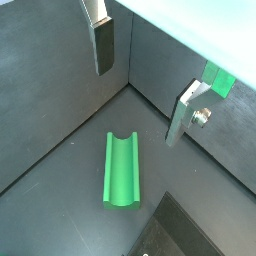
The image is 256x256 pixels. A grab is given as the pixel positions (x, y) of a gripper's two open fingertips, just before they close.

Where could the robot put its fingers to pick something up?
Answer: [[101, 172], [142, 172]]

